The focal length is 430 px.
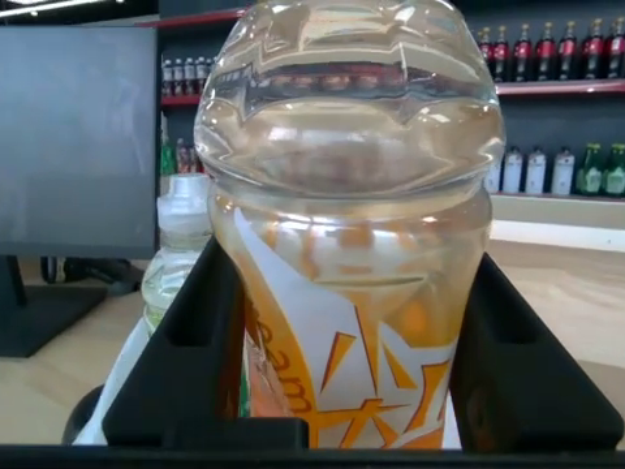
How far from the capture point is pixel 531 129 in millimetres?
1795

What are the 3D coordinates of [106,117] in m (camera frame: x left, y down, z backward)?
(0.252, -0.142, -0.516)

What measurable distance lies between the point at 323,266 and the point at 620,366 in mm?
529

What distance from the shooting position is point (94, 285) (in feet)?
2.257

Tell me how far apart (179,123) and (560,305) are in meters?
1.915

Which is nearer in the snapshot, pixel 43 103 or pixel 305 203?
pixel 305 203

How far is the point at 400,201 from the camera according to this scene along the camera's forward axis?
3.25 inches

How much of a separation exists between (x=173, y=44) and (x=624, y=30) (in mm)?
1798

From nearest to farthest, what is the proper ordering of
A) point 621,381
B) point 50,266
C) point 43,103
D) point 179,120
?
1. point 621,381
2. point 43,103
3. point 50,266
4. point 179,120

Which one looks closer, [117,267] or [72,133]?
[72,133]

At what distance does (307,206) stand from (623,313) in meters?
0.512

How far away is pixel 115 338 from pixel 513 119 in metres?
1.781

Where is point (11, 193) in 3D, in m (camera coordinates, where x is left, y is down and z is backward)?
(0.380, -0.052, -0.531)

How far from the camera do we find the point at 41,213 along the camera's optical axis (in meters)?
0.529

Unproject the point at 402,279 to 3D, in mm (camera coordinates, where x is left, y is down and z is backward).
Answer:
(-18, 9, -85)

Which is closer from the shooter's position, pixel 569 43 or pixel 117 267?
pixel 117 267

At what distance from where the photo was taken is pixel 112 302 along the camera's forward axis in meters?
0.641

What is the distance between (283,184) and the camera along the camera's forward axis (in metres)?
0.083

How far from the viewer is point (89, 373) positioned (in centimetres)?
46.9

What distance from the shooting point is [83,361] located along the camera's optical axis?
0.492 meters

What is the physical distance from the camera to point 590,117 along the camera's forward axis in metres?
1.709

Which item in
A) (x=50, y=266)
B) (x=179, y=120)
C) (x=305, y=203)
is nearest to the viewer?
(x=305, y=203)

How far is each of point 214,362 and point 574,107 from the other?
80.02 inches
